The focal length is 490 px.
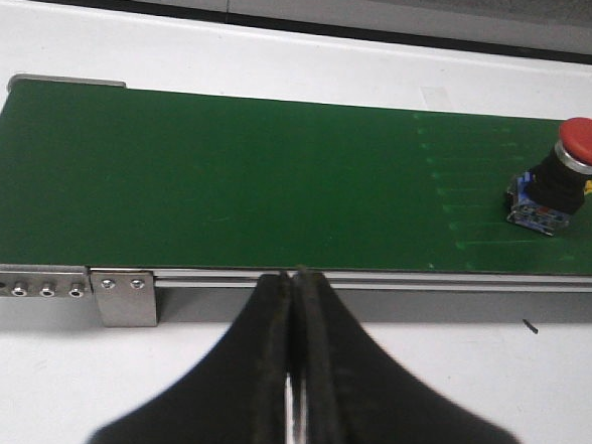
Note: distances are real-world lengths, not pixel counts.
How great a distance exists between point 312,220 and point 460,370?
0.485ft

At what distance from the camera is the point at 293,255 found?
0.973ft

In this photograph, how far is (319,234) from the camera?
30.9cm

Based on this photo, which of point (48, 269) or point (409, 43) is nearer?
point (48, 269)

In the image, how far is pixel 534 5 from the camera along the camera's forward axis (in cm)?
53.0

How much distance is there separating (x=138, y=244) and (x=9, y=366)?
0.110m

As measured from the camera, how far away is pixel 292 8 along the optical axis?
0.535 metres

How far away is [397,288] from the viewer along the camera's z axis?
12.46 inches

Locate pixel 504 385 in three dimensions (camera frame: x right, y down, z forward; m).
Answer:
(0.142, 0.110, 0.347)

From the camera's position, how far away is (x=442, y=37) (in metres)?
0.577

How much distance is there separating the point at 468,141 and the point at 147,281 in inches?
10.24

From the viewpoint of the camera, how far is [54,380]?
0.300 metres

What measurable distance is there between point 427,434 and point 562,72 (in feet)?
2.104

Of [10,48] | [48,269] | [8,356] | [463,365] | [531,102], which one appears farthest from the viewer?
[531,102]

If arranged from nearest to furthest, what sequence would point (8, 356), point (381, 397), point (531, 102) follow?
point (381, 397), point (8, 356), point (531, 102)

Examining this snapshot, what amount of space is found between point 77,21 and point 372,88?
31.1cm

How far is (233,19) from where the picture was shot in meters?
0.542

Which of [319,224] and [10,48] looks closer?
[319,224]

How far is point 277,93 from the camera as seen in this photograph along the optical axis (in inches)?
19.08

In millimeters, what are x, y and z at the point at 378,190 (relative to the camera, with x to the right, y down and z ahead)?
(56, -22, 339)

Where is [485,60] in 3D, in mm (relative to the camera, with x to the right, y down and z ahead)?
(223, -190, 577)

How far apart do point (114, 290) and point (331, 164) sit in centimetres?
16.4
